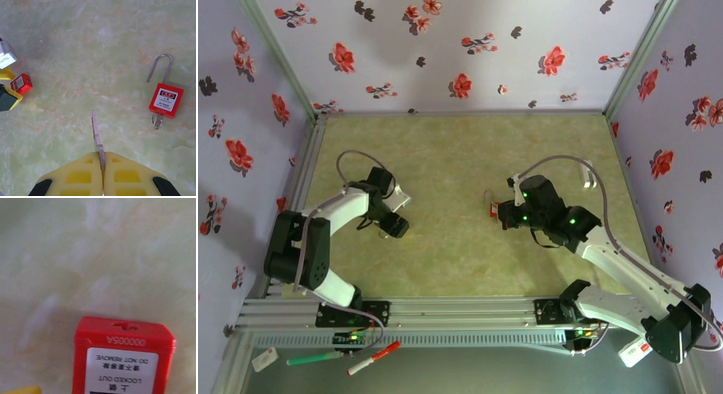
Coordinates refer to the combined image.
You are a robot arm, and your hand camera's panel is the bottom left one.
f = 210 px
Please estimate the fingertips' distance from the red padlock at <121, 374>. Report lengths in cm.
Answer: 1.6 centimeters
